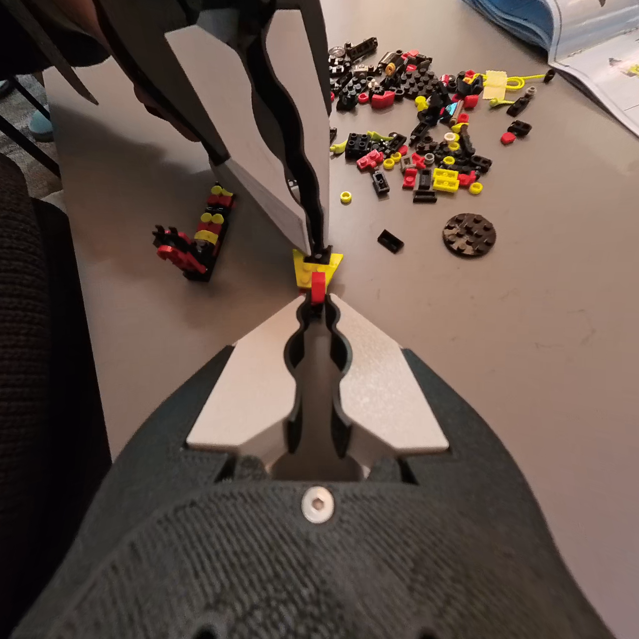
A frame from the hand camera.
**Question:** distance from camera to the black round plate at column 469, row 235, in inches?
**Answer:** 6.9 in

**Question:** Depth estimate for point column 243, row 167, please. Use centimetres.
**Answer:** 11.8 cm

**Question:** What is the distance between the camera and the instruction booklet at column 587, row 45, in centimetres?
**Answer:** 22.2 cm

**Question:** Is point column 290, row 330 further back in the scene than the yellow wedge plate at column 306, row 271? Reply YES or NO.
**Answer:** NO

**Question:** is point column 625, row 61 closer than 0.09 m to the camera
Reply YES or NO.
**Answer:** NO

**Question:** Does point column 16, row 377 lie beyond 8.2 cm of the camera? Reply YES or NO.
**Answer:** YES

